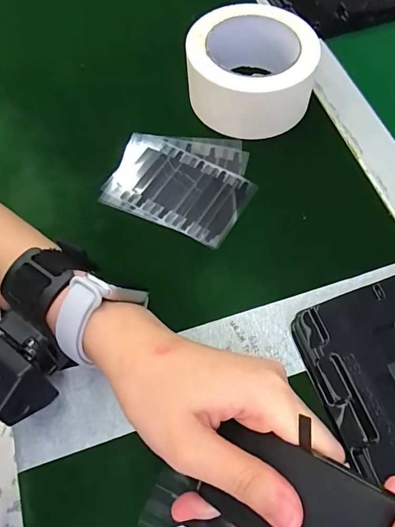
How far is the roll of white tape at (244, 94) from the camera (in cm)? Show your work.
Endpoints: (252, 3), (252, 140)
Real span ≈ 12.3 cm
Apparent span = 140 - 3 = 137 px
Focal length ≈ 400 px
Distance = focal length · real span / apparent span = 400 · 12.3 / 137 = 35.9 cm
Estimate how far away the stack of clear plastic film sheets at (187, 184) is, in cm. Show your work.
Endpoints: (124, 151), (249, 202)
Real span ≈ 11.5 cm
Apparent span = √((249 - 124)² + (202 - 151)²) = 135 px
Distance = focal length · real span / apparent span = 400 · 11.5 / 135 = 34.1 cm
